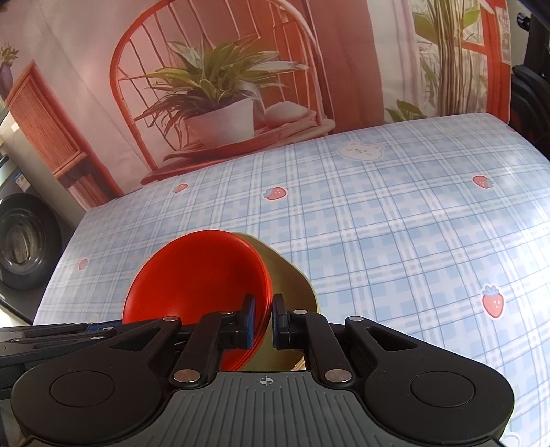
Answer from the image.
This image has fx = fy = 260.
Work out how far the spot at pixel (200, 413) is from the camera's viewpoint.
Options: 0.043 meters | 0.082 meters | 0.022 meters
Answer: 0.043 meters
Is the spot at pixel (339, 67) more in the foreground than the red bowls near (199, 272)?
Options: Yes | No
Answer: No
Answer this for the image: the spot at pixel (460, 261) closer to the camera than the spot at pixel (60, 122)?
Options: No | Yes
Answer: Yes
